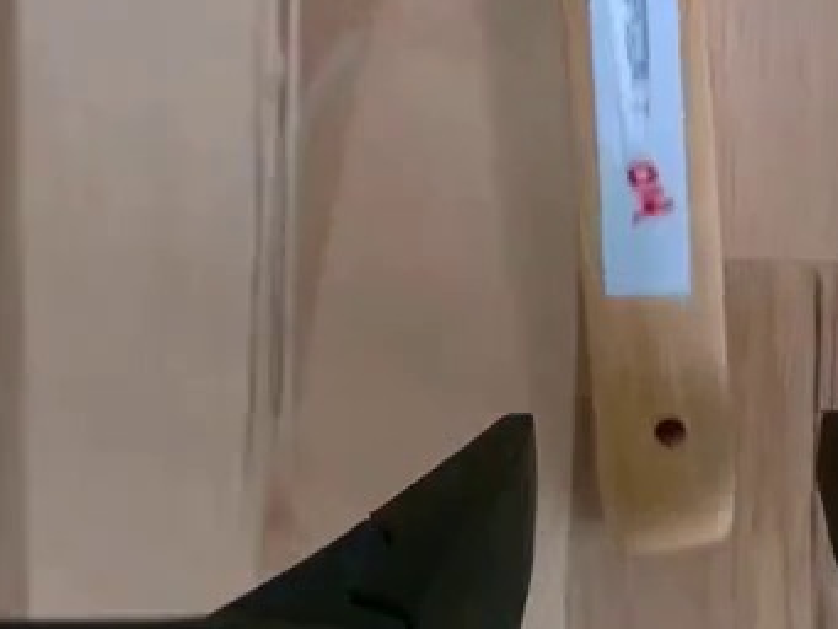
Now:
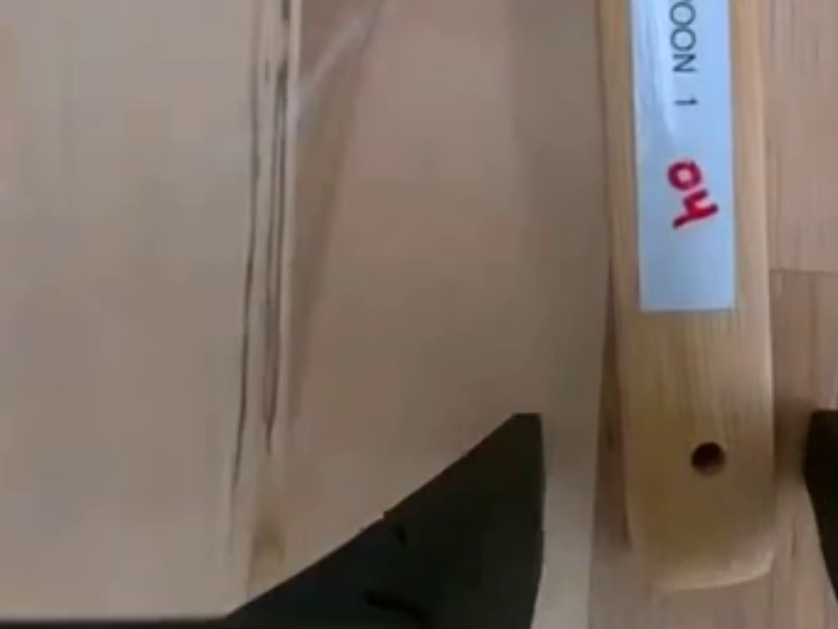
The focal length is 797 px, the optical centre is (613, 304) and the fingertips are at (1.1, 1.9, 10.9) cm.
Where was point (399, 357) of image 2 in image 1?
[396, 353]
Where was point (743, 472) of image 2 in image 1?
[701, 444]
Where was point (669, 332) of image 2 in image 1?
[632, 318]
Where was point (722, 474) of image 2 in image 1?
[683, 446]
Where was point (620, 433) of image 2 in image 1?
[591, 413]
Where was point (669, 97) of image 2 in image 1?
[627, 103]
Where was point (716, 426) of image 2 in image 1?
[676, 402]
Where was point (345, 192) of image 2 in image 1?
[341, 200]
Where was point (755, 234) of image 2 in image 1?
[709, 226]
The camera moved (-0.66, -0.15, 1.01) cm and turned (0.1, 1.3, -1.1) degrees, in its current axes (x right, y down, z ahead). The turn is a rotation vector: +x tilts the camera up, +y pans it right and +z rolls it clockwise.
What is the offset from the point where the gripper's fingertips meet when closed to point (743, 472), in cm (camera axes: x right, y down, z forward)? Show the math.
In image 1: (701, 444)
Lens distortion: small
Corrected for the turn = (701, 444) rotated by (-0.1, -1.3, 1.1) degrees = (680, 447)
Disparity in x = 680 − 743 = -63 px
Pixels from centre = 680 − 613 = 67 px
Depth = (focal length × move right − pixels from centre × move ahead) / disparity = (797 × (-0.66) − 67 × 1.01) / (-63) = (-526.02 − 67.67) / (-63) = -593.69 / (-63) = 9.4 cm
Right of the camera = (x − centre x) × depth / focal length = (743 − 613) × 9.4 / 797 = 1.5 cm
Down from the camera = (y − centre y) × depth / focal length = (472 − 304) × 9.4 / 797 = 2.0 cm
From the fingertips = (right, down, depth) − fingertips = (1.5, 2.0, 9.4) − (1.1, 1.9, 10.9) = (0.4, 0.1, -1.5) cm
Between the fingers? yes
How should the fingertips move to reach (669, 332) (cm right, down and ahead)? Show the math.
In image 1: (632, 318)
Lens distortion: small
Corrected for the turn = (632, 318) rotated by (-0.1, -1.3, 1.1) degrees = (614, 320)
Disparity in x = 614 − 669 = -55 px
Pixels from centre = 614 − 613 = 1 px
Depth = (focal length × move right − pixels from centre × move ahead) / disparity = (797 × (-0.66) − 1 × 1.01) / (-55) = (-526.02 − 1.01) / (-55) = -527.03 / (-55) = 9.6 cm
Right of the camera = (x − centre x) × depth / focal length = (669 − 613) × 9.6 / 797 = 0.7 cm
Down from the camera = (y − centre y) × depth / focal length = (332 − 304) × 9.6 / 797 = 0.3 cm
From the fingertips = (right, down, depth) − fingertips = (0.7, 0.3, 9.6) − (1.1, 1.9, 10.9) = (-0.4, -1.6, -1.3) cm
Between the fingers? no
